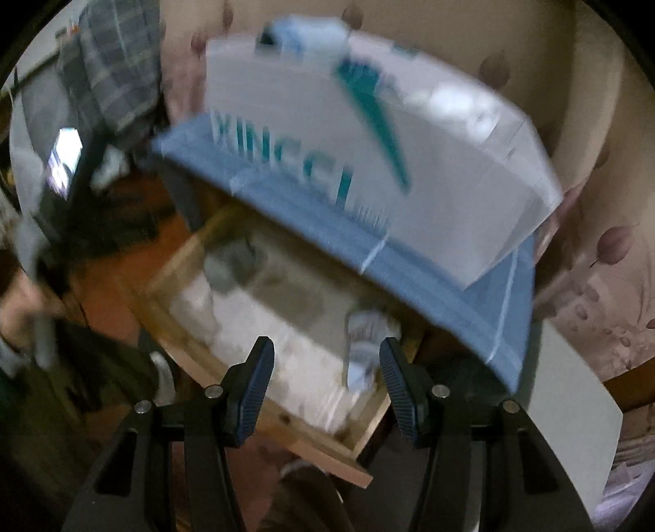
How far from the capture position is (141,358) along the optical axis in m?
0.381

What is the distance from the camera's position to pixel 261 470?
0.473m

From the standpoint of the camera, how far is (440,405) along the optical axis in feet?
0.225

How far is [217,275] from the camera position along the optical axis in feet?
1.165

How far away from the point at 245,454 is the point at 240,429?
1.947 ft

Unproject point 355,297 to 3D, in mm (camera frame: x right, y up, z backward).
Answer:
(48, -32, -411)

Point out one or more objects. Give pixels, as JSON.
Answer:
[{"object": "drawer", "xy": [327, 445]}]

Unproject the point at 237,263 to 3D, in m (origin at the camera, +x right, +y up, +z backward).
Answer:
(-0.137, 0.023, -0.373)

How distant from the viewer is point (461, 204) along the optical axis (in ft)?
0.423

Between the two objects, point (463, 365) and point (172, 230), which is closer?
point (463, 365)

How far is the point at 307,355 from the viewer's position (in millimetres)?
360

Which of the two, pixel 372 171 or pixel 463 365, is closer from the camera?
pixel 372 171

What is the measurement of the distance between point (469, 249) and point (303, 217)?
121 mm

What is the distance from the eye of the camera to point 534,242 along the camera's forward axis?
0.249 m

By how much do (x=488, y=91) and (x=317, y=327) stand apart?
40.9 centimetres

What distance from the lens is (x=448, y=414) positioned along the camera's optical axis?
2.49 inches

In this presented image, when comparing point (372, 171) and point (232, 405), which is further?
point (372, 171)

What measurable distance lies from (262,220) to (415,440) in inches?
17.41
